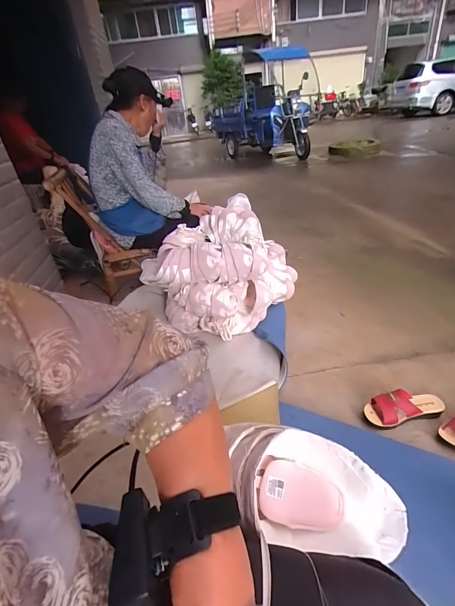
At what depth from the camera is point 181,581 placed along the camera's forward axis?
0.20 m

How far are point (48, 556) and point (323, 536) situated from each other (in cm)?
37.9

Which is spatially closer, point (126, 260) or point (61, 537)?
point (61, 537)

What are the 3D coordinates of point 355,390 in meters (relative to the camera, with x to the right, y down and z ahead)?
(0.404, 0.276, 1.001)

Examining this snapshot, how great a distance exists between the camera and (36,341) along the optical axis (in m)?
0.20

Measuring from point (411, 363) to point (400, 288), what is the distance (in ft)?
1.74

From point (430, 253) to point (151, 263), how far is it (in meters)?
1.58

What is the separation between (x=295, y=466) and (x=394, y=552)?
0.15 metres

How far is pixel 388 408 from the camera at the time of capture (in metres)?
0.88

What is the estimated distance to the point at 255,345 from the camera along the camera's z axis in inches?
45.80

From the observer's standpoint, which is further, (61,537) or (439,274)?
(439,274)

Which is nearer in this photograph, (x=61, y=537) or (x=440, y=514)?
(x=61, y=537)

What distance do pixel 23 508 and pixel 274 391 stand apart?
34.06 inches

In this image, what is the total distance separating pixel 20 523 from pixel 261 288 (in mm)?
1046

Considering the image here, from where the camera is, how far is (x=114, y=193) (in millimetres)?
1327

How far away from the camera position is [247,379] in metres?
1.05

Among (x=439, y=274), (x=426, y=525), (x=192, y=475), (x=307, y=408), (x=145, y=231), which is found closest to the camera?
(x=192, y=475)

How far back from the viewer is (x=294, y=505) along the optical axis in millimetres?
449

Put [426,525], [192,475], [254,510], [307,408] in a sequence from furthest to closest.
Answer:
[307,408]
[426,525]
[254,510]
[192,475]

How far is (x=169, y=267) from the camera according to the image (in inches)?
43.83

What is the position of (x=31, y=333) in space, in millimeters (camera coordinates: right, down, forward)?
(-123, 19, 199)

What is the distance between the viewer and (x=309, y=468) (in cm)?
47.5

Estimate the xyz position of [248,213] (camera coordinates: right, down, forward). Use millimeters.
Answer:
(83, -352, 1238)
